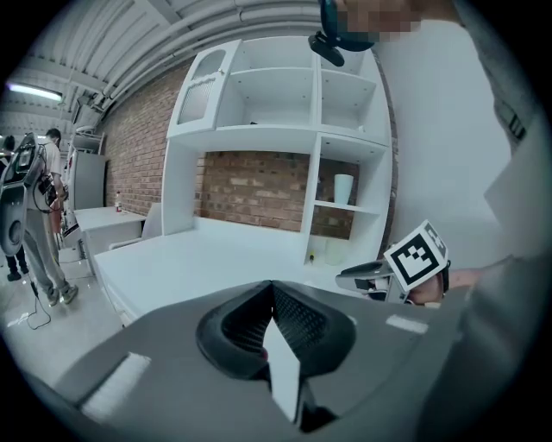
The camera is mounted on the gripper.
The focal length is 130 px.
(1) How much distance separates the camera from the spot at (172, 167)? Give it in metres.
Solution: ~0.563m.
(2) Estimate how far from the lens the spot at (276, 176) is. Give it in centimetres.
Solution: ~74.6cm.
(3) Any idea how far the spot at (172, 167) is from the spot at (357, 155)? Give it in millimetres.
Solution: ~907mm.
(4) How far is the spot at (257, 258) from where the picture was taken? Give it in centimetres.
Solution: ~51.8cm.
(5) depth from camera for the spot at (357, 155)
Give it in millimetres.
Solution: ~485mm.
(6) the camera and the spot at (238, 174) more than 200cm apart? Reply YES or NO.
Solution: NO.
